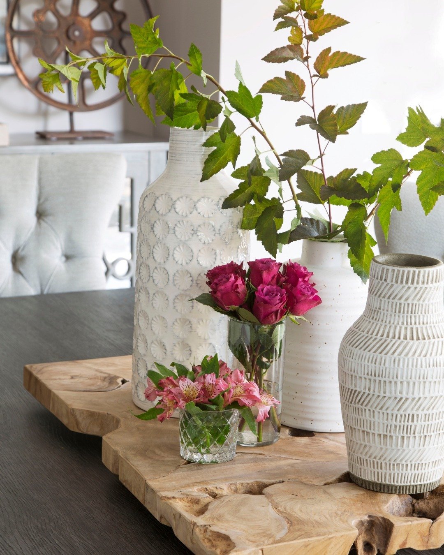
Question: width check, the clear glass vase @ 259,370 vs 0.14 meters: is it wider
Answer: no

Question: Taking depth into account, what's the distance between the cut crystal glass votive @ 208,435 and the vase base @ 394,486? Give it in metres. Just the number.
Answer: 0.25

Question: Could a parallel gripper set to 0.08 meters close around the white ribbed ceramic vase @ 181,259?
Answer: no

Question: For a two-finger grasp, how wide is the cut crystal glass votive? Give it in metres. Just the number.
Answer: 0.08

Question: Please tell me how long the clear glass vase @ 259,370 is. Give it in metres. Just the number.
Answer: 0.17

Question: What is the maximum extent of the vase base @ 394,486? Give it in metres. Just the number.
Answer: 0.11

